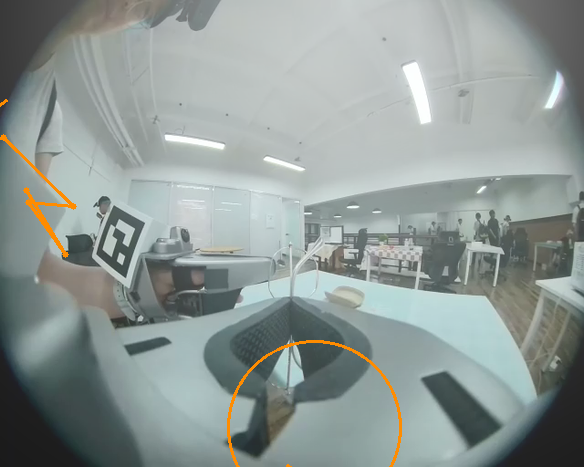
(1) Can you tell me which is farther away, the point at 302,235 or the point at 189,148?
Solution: the point at 302,235
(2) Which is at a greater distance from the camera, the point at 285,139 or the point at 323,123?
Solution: the point at 285,139
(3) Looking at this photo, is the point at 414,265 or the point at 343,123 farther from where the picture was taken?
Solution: the point at 414,265
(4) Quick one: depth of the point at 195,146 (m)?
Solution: 2.90 m
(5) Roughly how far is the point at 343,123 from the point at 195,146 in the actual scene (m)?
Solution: 3.81 m
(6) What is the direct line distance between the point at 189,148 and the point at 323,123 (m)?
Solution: 3.48 m
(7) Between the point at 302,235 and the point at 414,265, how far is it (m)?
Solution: 3.84 m
